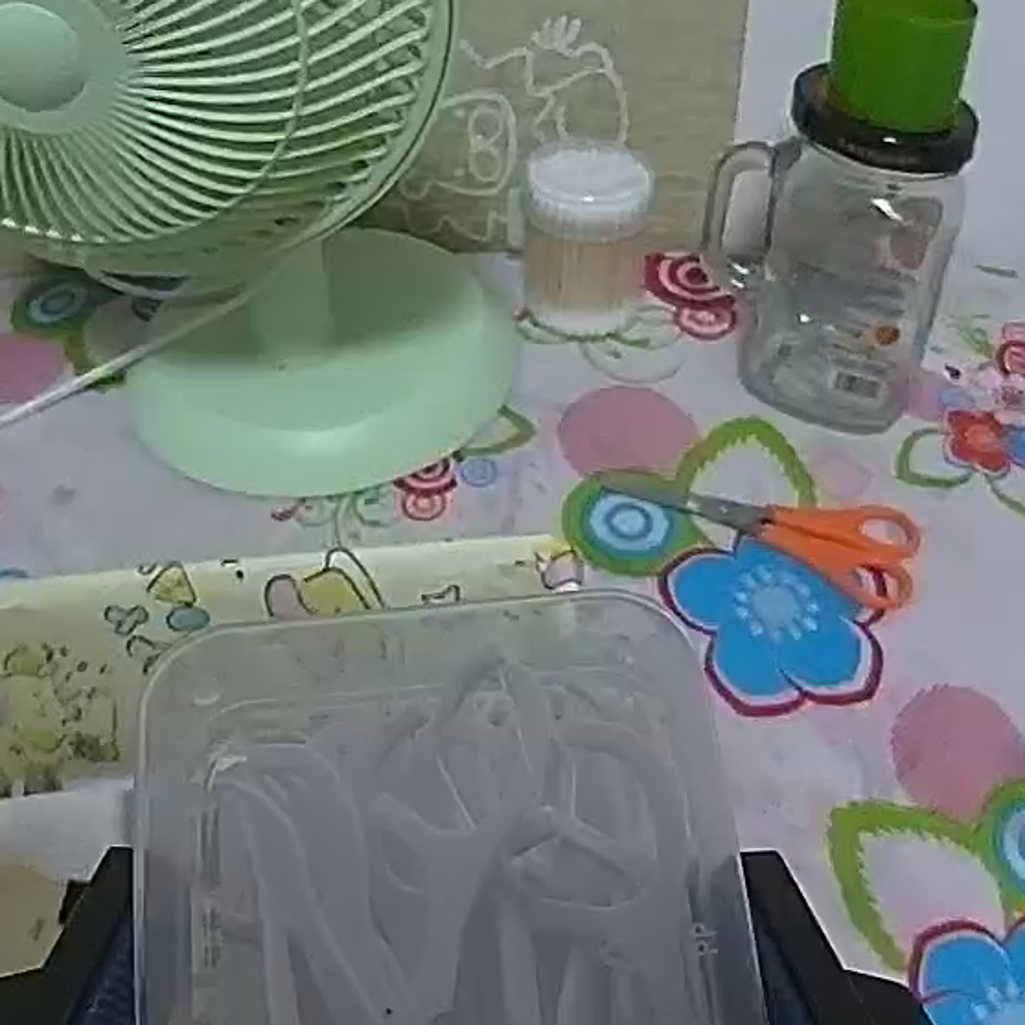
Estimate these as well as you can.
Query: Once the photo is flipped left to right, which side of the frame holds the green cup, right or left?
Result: left
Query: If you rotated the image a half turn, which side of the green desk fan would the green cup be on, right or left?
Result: left
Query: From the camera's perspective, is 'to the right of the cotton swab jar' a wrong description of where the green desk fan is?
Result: yes
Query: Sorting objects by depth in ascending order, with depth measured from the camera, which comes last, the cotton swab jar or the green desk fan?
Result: the cotton swab jar
